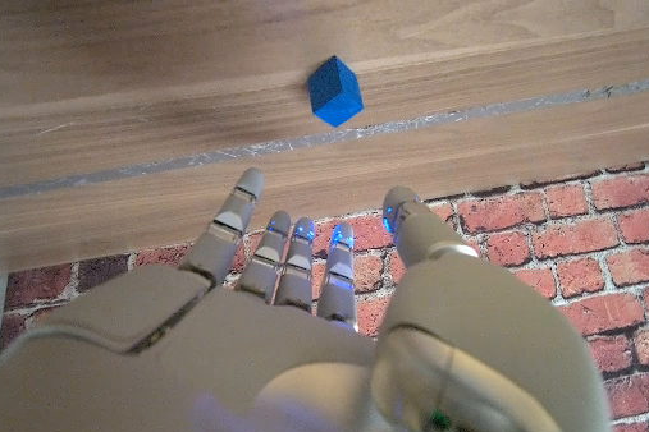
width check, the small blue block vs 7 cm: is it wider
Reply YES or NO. NO.
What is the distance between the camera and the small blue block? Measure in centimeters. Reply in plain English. About 18.0 cm.
